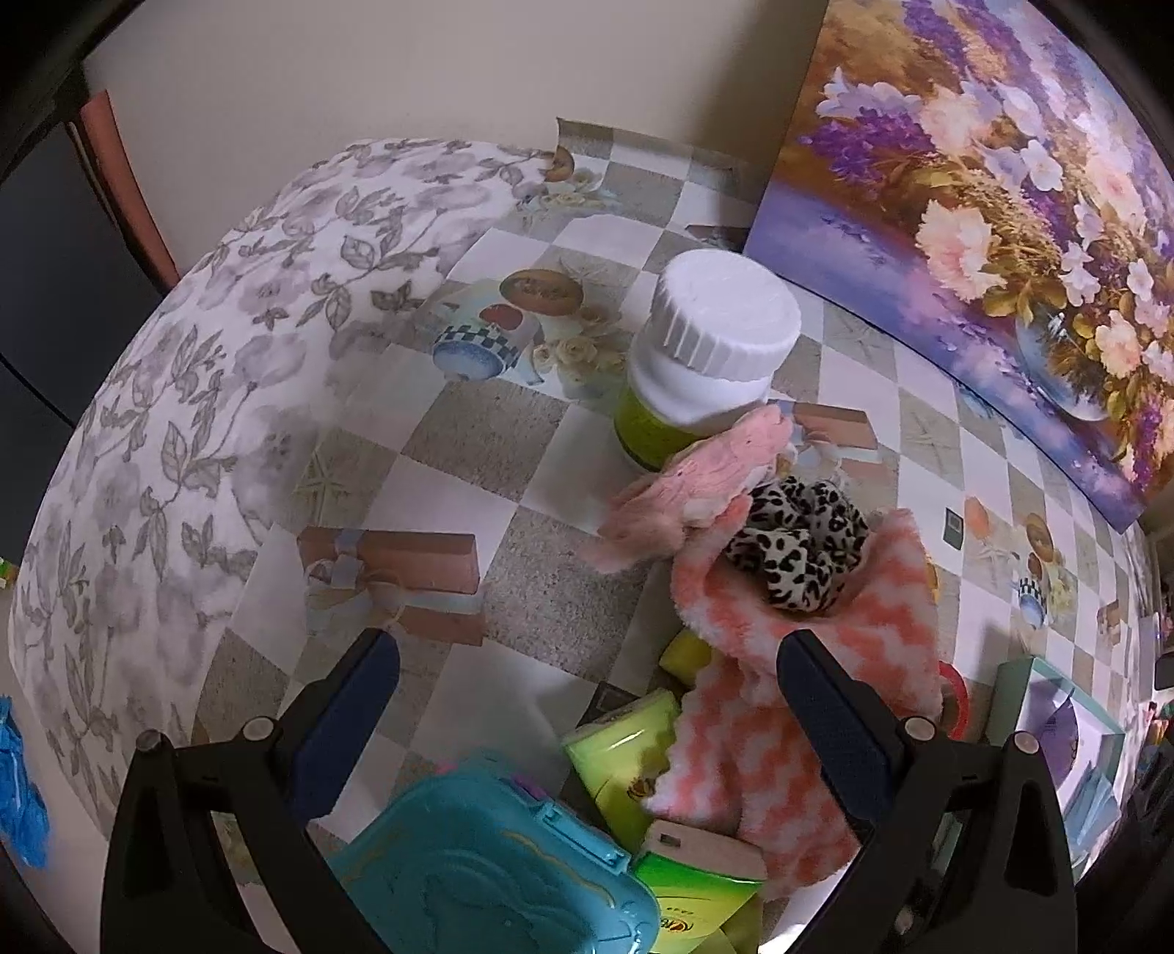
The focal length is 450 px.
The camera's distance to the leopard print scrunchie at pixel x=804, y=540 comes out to 14.1 cm.
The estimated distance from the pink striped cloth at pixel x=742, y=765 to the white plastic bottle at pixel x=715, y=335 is 14.5 cm.
